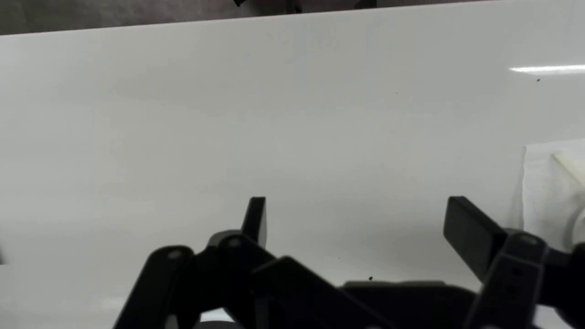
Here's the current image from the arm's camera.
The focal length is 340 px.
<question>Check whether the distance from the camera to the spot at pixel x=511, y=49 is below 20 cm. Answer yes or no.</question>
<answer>no</answer>
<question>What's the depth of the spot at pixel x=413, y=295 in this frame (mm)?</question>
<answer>92 mm</answer>
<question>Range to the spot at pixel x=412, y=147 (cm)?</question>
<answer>37.5 cm</answer>
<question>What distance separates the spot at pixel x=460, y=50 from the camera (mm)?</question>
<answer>330 mm</answer>
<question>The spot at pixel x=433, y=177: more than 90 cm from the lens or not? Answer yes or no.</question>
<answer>no</answer>
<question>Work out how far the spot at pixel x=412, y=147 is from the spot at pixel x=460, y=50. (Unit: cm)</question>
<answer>10.8 cm</answer>
